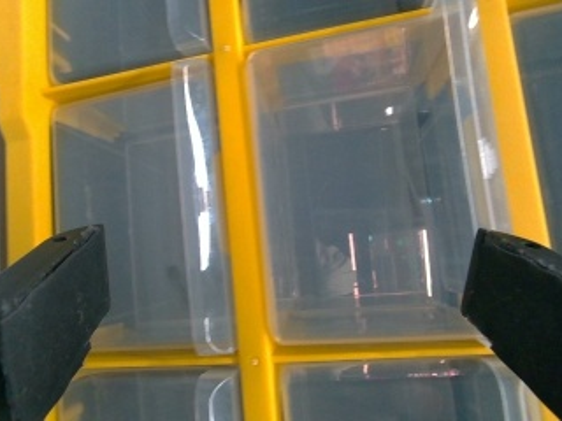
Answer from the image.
| Distance (pixel (469,220), the yellow divider near (230,176)) (m) | 0.084 |
| depth of pixel (341,23) (m) | 0.150 |
| the yellow divider near (230,176) z distance from camera (m) | 0.147 |
| depth to pixel (93,162) (m) | 0.163 |
| deeper of pixel (469,220) and pixel (171,76) | pixel (171,76) |
